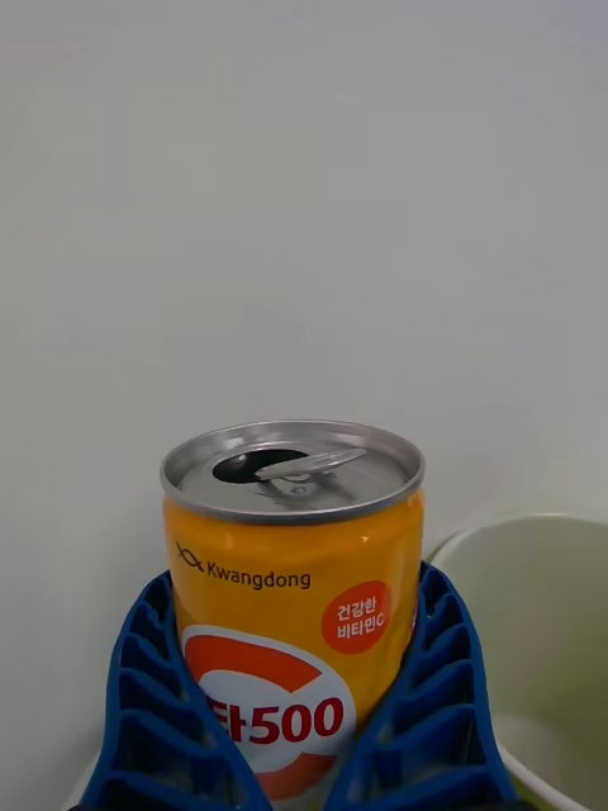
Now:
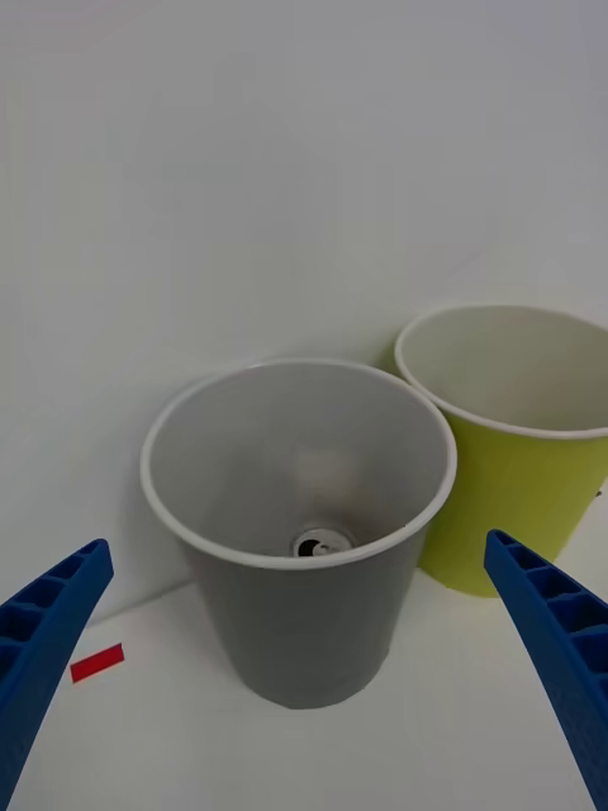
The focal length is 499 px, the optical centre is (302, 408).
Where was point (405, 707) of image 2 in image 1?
out of view
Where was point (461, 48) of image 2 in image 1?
[486, 225]
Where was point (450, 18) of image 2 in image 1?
[470, 191]
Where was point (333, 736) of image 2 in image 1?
out of view
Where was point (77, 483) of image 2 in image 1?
out of view
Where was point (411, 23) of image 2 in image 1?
[419, 203]
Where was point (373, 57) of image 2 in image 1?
[368, 251]
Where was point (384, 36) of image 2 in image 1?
[383, 222]
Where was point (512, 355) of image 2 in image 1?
[561, 576]
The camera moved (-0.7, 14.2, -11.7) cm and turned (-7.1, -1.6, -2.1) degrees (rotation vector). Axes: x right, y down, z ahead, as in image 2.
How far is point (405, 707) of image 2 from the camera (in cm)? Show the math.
Same point in image 1: out of view, so can't triangulate
Depth ≈ 40.9 cm
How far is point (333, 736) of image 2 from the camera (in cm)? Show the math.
Same point in image 1: out of view, so can't triangulate
Depth ≈ 39.3 cm
